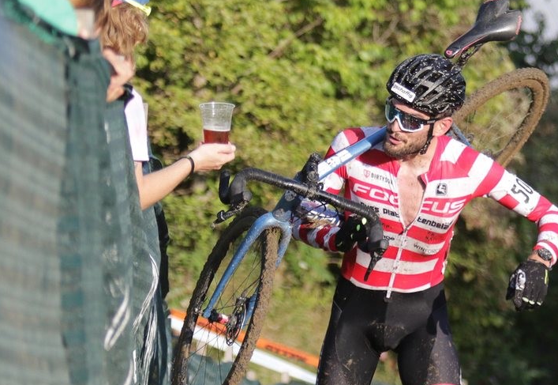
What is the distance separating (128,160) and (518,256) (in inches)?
925

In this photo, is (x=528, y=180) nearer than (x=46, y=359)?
No

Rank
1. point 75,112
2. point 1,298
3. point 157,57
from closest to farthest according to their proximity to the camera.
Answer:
point 1,298 < point 75,112 < point 157,57

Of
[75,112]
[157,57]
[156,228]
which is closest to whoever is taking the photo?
[75,112]

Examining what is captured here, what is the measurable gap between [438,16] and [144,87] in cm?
470

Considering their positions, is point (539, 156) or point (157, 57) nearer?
point (157, 57)

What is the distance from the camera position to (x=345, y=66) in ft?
81.3

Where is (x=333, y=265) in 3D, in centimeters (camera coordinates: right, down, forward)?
(66, 87, 2839)

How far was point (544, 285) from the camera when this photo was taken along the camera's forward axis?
1116 cm

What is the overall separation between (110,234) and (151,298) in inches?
136

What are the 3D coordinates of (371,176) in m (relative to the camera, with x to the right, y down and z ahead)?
(0.47, -0.08, 12.08)

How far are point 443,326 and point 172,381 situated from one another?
146cm

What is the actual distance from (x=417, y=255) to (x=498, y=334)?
24.3 m

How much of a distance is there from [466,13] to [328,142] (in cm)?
451

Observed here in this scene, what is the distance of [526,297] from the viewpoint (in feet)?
36.4

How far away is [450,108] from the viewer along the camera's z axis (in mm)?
11554

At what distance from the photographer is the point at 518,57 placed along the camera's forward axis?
136 feet

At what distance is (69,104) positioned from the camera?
5.93 m

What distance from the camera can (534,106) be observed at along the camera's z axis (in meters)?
15.7

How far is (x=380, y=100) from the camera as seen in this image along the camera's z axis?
87.3 feet

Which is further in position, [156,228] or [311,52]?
[311,52]

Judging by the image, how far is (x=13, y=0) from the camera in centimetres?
529

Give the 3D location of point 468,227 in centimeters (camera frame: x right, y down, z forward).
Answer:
(238, 44, 2961)
